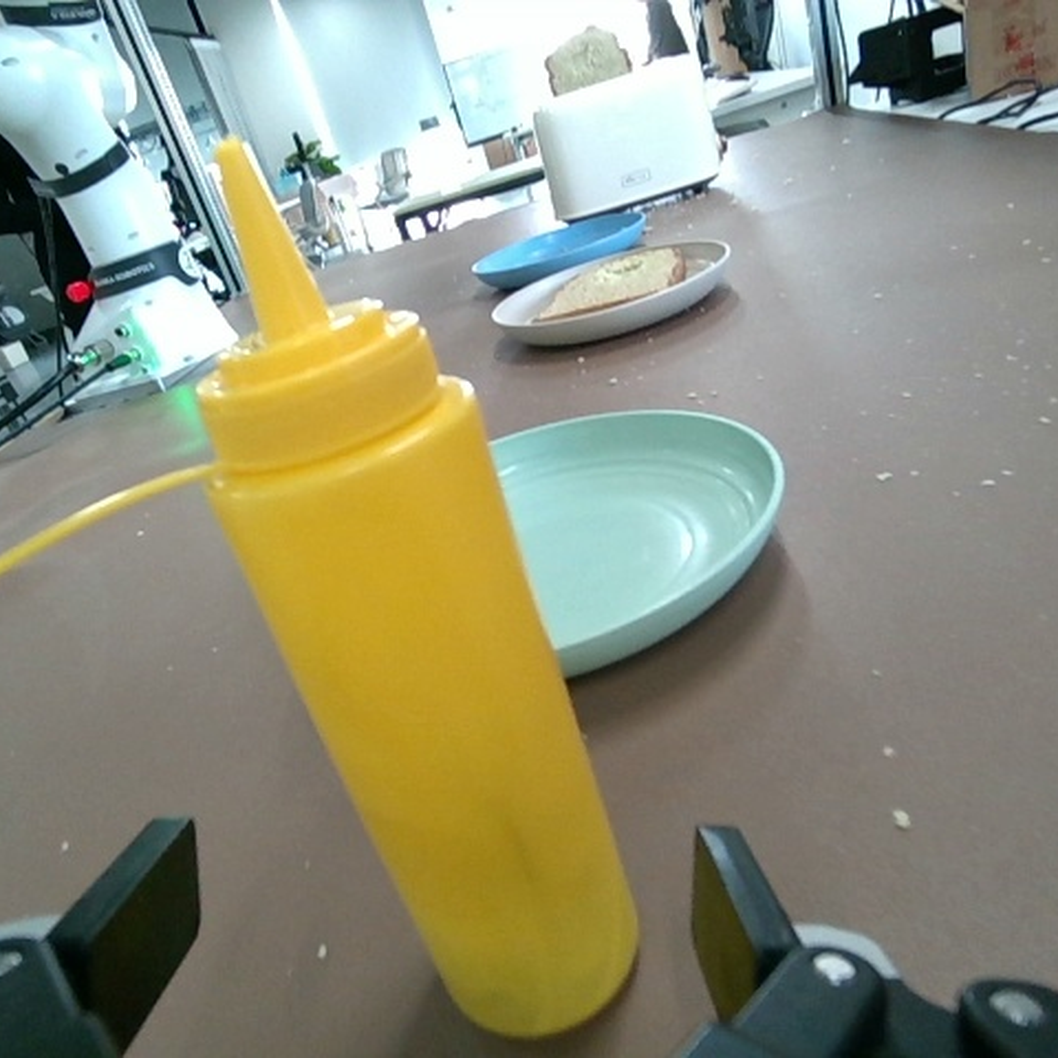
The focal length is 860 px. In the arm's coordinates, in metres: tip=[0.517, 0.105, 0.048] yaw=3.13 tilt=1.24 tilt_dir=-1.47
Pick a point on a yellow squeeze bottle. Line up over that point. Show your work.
Yellow squeeze bottle: at (355, 486)
Going straight down, the gripper lands at: (454, 843)
Offset right in the picture ≈ 0.013 m, after correcting for the viewing angle (in raw pixels, the point is left of the landing spot)
Offset up in the picture ≈ -0.006 m, after correcting for the viewing angle (in raw pixels, the point is above the landing spot)
Picture right, in the arm's axes = (cos(yaw), sin(yaw)) = (cos(3.13), sin(3.13)) = (-1.000, 0.012)
Picture up, in the arm's axes = (-sin(yaw), cos(yaw)) = (-0.012, -1.000)
Move = offset right × picture right + offset up × picture up = 0.013 × (-1.000, 0.012) + (-0.006) × (-0.012, -1.000) = (-0.013, 0.006) m
Target = tip + move = (0.517, 0.105) + (-0.013, 0.006) = (0.504, 0.111) m
Length of the move = √((-0.013)² + 0.006²) = 0.014 m
Lined up before moving (within 0.02 m)? 0.014 < 0.02, so yes
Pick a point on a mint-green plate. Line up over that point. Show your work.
Mint-green plate: at (644, 512)
Going straight down, the gripper lands at: (454, 843)
Offset right in the picture ≈ 0.059 m
Offset up in the picture ≈ 0.213 m
Picture right, in the arm's axes = (cos(yaw), sin(yaw)) = (cos(3.13), sin(3.13)) = (-1.000, 0.012)
Picture up, in the arm's axes = (-sin(yaw), cos(yaw)) = (-0.012, -1.000)
Move = offset right × picture right + offset up × picture up = 0.059 × (-1.000, 0.012) + 0.213 × (-0.012, -1.000) = (-0.062, -0.212) m
Target = tip + move = (0.517, 0.105) + (-0.062, -0.212) = (0.455, -0.107) m
Length of the move = √((-0.062)² + (-0.212)²) = 0.221 m
Lined up before moving (within 0.02 m)? 0.221 ≥ 0.02, so no
